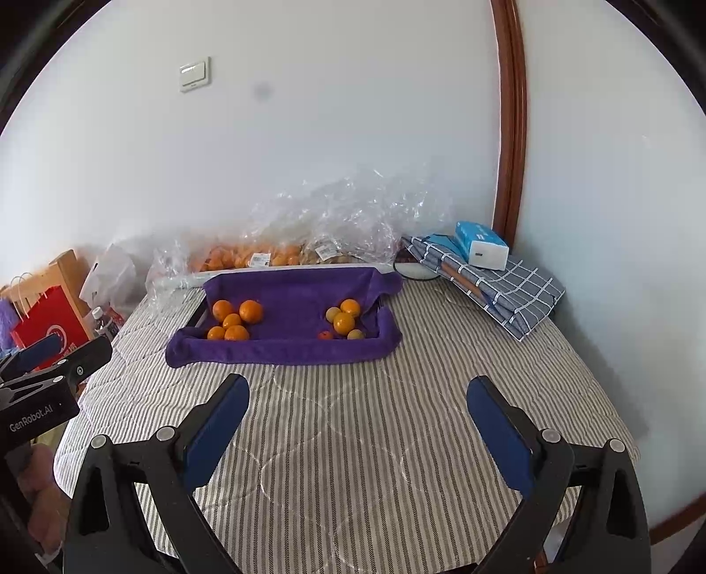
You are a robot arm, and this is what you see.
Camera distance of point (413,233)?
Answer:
54.1 centimetres
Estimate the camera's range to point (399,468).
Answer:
24.4 centimetres
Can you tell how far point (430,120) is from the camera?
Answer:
54.2 centimetres
